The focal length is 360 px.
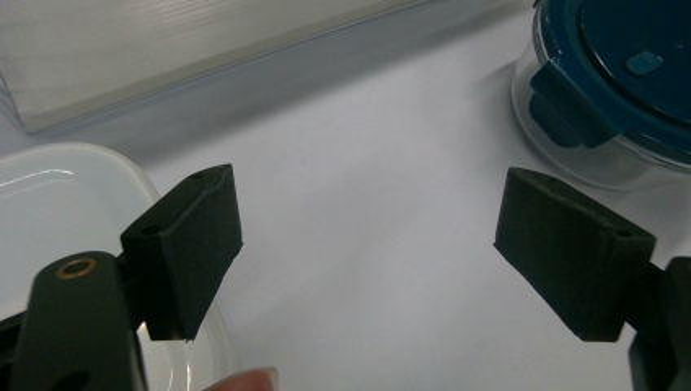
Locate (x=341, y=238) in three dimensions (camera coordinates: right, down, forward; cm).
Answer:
(-0.2, 2.3, 19.0)

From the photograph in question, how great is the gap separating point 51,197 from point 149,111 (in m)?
0.105

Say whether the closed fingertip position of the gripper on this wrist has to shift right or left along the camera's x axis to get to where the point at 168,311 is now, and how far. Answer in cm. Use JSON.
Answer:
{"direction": "left", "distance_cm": 4.6}

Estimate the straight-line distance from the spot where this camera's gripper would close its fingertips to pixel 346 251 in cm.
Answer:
8.2

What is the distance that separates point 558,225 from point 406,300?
0.110m

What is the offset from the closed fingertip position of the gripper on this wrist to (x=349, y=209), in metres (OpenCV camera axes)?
(-0.008, 0.006, 0.088)

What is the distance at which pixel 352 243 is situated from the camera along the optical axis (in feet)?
0.624

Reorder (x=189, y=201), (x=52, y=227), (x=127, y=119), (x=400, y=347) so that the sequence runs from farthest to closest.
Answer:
1. (x=127, y=119)
2. (x=400, y=347)
3. (x=52, y=227)
4. (x=189, y=201)

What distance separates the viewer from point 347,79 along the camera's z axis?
24.1 cm

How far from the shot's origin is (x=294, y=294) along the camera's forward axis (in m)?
0.173

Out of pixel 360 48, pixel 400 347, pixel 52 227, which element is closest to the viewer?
pixel 52 227

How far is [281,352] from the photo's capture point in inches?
6.33

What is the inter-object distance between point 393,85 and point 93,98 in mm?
179

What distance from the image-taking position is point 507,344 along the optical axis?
0.595ft

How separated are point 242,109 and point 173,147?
4.5cm

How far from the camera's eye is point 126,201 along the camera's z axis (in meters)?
0.117

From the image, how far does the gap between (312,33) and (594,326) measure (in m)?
0.228

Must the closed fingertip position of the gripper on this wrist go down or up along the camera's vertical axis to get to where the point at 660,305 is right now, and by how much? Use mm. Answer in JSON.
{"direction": "down", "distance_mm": 19}

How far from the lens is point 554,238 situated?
85 mm

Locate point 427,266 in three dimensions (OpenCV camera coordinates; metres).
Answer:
(0.045, 0.038, 0.192)

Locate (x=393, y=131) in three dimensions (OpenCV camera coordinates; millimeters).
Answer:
(31, -42, 229)

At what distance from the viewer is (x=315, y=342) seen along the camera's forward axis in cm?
16.5

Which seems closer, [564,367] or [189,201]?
[189,201]

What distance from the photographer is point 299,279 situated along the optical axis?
177 mm

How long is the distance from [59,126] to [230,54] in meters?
0.100

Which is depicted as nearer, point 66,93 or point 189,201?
point 189,201

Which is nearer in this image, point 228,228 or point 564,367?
point 228,228
